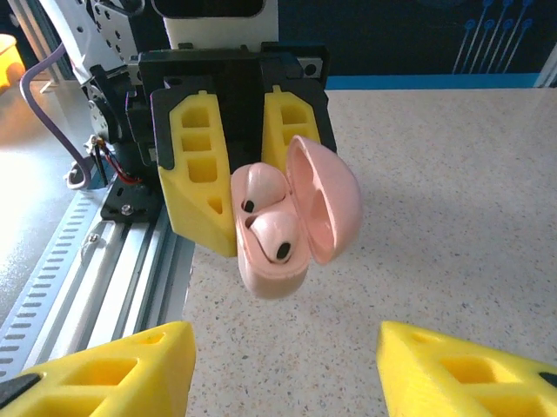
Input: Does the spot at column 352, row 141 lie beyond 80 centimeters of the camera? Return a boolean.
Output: false
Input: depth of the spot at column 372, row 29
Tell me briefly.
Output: Close to 65.6 centimeters.
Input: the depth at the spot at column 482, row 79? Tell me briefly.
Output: Its depth is about 72.6 centimeters.
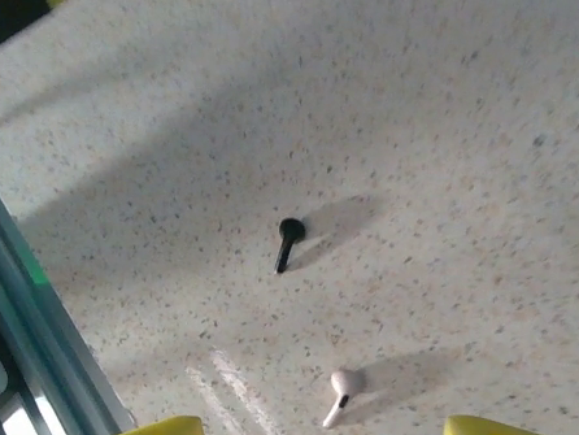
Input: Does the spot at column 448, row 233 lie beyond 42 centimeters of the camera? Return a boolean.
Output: false
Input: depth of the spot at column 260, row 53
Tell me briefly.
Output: Close to 34.9 centimeters.
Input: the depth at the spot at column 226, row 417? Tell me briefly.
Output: Its depth is about 28.4 centimeters.
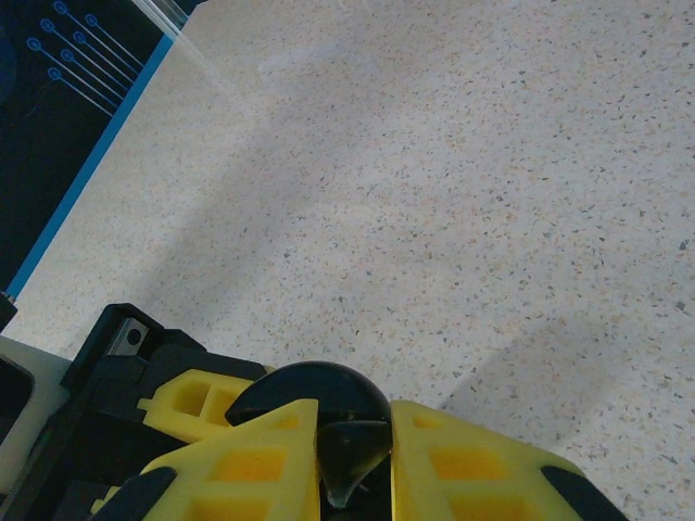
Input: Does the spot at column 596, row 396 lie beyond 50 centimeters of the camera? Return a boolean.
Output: false
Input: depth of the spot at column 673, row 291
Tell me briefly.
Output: Close to 20.0 centimeters.
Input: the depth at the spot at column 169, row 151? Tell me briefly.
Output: Its depth is about 53.5 centimeters.
